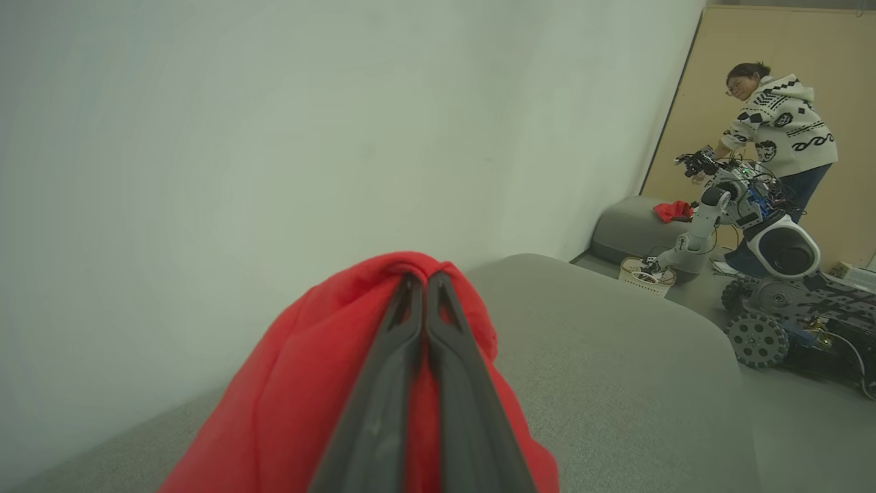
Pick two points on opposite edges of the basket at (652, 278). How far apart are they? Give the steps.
Actual size ~ 20.8 cm
Opposite edges: (621, 267), (672, 285)
Apparent size = sqrt((672 - 621)**2 + (285 - 267)**2) = 54 px
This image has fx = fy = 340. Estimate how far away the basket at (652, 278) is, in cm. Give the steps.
Distance = focal length * actual size / apparent size = 340 * 20.8 / 54 = 131.0 cm
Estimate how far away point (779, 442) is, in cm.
80.5
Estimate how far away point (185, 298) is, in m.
0.32
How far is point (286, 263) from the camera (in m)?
0.38
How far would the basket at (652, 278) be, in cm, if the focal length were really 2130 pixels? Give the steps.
Distance = focal length * actual size / apparent size = 2130 * 20.8 / 54 = 820.4 cm
